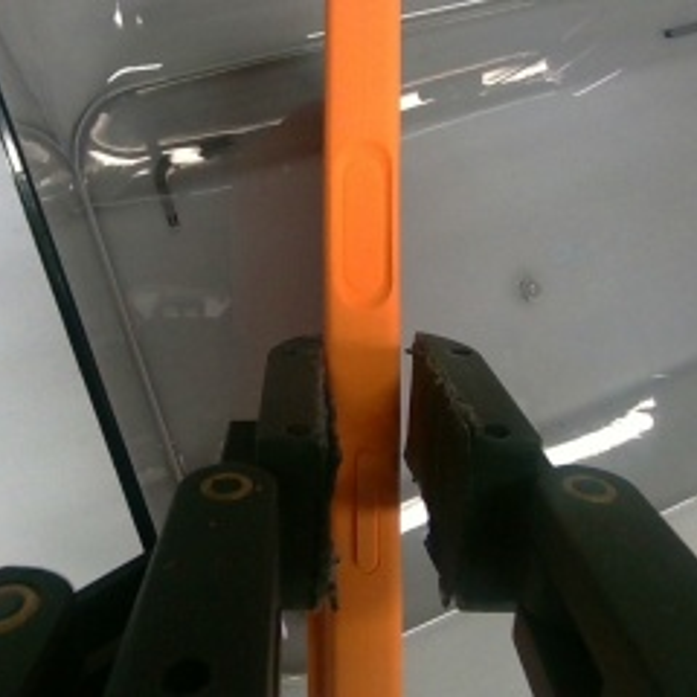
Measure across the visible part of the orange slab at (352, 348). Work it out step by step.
True size ≈ 1.0 cm
Edge pixels: (326, 348), (399, 348)
Size in the image = 399 - 326 = 73 px
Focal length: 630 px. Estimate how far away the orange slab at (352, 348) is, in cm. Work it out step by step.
Distance from the camera = focal length × true size / size in the image = 630 × 1.0 / 73 = 8.6 cm
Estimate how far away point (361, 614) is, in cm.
9.3
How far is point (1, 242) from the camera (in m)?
0.154
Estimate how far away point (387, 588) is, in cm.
9.3
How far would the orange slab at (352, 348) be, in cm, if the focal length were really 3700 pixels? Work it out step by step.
Distance from the camera = focal length × true size / size in the image = 3700 × 1.0 / 73 = 50.7 cm
